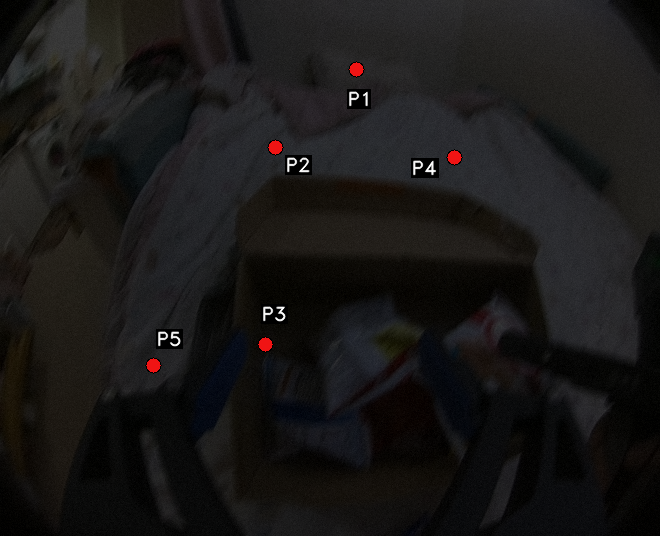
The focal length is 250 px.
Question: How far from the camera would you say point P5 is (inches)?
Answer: 9.2 inches or so.

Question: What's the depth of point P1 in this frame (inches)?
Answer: Point P1 sits about 42.5 inches away.

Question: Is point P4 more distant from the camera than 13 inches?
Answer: yes

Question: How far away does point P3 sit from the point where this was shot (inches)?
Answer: It's about 9.8 inches away.

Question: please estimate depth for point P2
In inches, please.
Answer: Looks like 20.9 inches.

